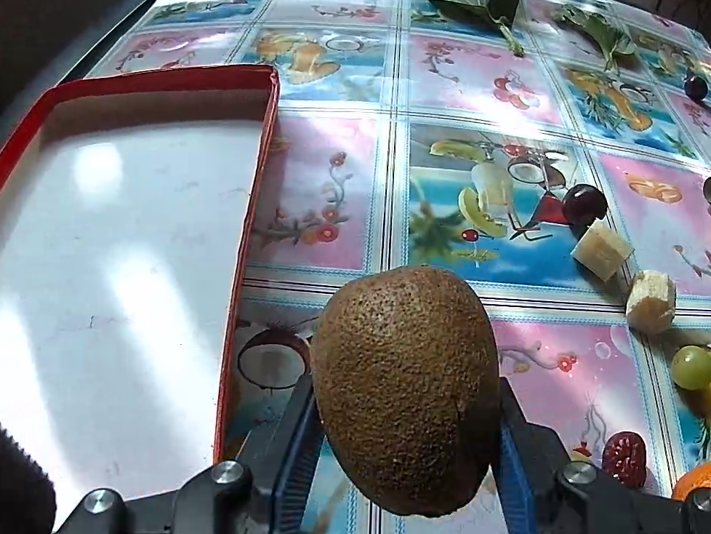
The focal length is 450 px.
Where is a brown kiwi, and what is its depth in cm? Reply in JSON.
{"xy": [402, 345], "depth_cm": 9.6}
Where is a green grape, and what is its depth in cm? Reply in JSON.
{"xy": [693, 365], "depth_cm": 19.7}
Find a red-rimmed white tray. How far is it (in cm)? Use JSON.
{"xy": [79, 300], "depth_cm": 19.2}
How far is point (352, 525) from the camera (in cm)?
15.8
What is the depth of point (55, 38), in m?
1.055
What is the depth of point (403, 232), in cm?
24.7
